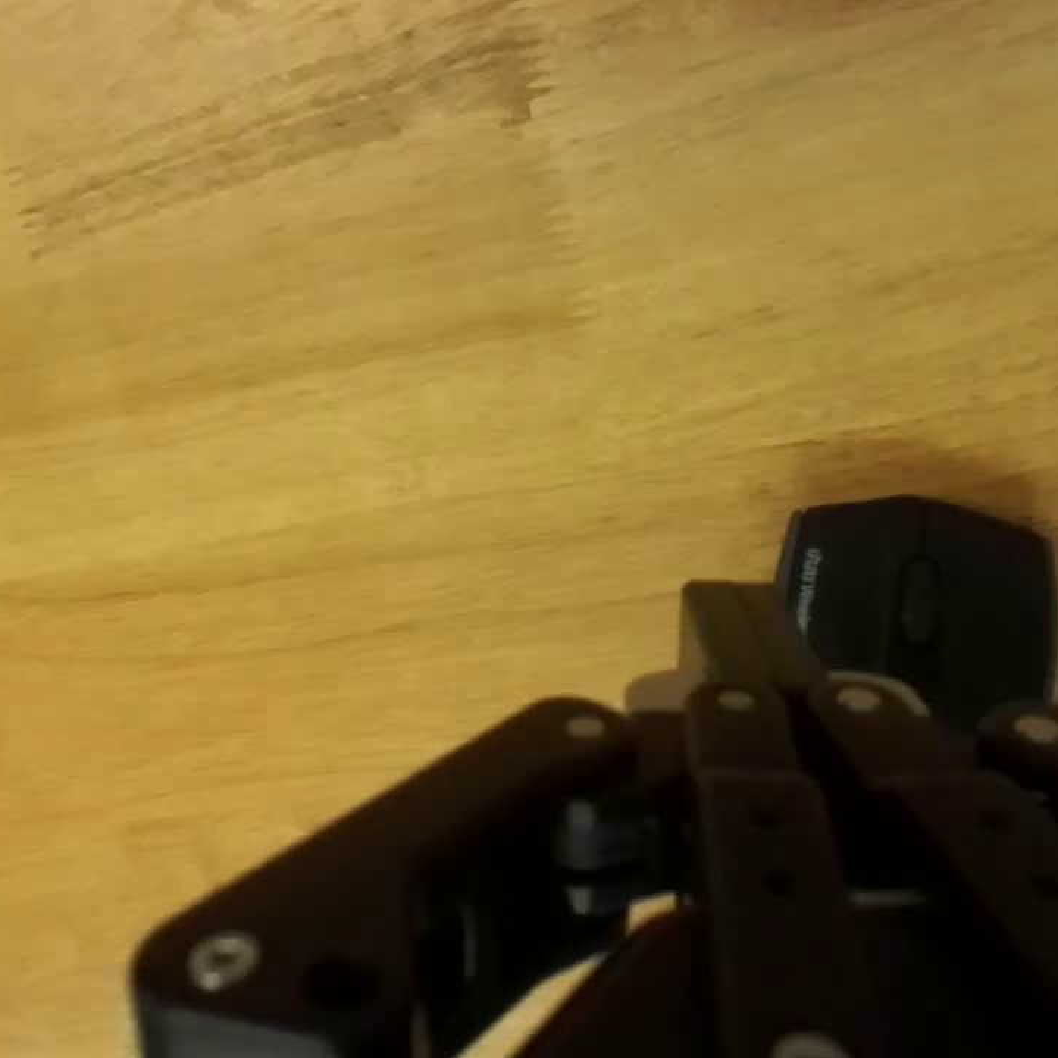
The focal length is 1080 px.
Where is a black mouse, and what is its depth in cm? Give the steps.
Location: (914, 578)
Endpoints: (778, 571), (1056, 641)
Span in the image = sqrt((1056 - 778)^2 + (641 - 571)^2) = 287 px
Physical span ≈ 5.7 cm
Distance from the camera = focal length * physical span / span in the image = 1080 * 5.7 / 287 = 21.4 cm
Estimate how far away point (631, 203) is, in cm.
23.3
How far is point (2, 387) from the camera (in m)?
0.282
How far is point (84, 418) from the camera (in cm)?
27.9
